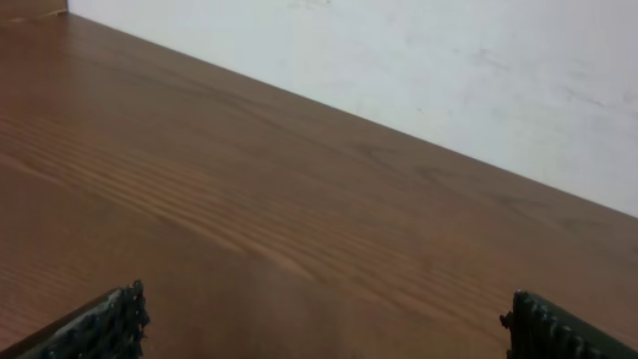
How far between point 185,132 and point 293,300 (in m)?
0.241

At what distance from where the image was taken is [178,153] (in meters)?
0.411

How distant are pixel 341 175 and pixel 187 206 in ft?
0.593

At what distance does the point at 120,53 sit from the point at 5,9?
153 millimetres

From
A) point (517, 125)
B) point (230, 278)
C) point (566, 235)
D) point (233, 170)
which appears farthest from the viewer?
point (517, 125)

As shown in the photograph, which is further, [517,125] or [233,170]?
[517,125]

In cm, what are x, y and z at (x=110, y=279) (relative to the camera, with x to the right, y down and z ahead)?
(-14.1, 6.8, 27.4)

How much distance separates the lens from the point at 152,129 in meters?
0.436

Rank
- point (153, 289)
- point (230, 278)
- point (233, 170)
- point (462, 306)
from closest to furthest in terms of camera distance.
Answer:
point (153, 289)
point (230, 278)
point (462, 306)
point (233, 170)

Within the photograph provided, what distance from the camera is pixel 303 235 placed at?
362mm

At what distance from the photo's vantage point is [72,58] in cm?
51.7

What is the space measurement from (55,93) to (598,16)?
2.150ft

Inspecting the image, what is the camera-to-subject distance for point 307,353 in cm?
26.8

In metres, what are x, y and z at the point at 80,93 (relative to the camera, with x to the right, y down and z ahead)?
(-0.269, -0.097, 0.454)

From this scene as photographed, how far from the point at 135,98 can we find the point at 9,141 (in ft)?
0.476

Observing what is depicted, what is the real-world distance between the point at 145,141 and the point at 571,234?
523mm

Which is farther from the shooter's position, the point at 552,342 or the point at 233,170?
the point at 233,170

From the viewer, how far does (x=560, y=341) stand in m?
0.074

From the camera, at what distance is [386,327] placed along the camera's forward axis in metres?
0.304

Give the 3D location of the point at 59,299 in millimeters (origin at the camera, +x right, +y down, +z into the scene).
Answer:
(-162, 75, 254)

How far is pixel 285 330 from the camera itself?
0.915 ft

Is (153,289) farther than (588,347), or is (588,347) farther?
(153,289)

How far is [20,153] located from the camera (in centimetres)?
34.9
